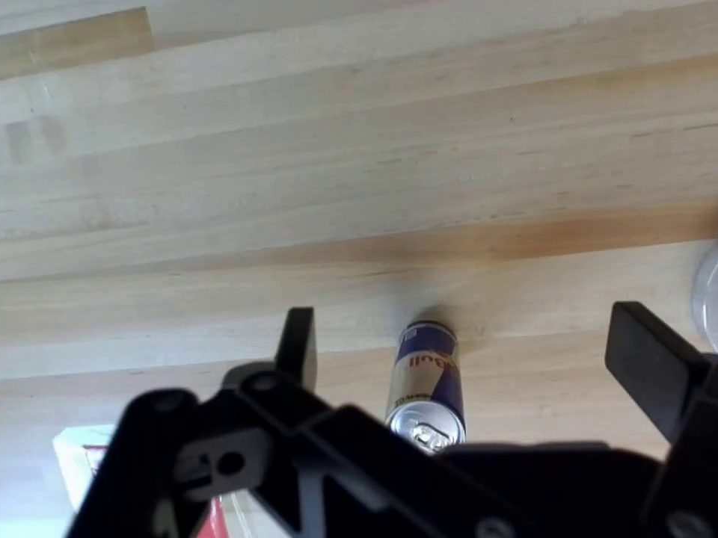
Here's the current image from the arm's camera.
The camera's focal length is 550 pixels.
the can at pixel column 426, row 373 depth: 39 centimetres.
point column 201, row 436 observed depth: 11 centimetres.
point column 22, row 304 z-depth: 53 centimetres.
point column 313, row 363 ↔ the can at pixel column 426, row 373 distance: 25 centimetres.
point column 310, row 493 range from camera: 10 centimetres.
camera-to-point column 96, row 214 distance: 49 centimetres.
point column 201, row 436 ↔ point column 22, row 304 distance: 51 centimetres.
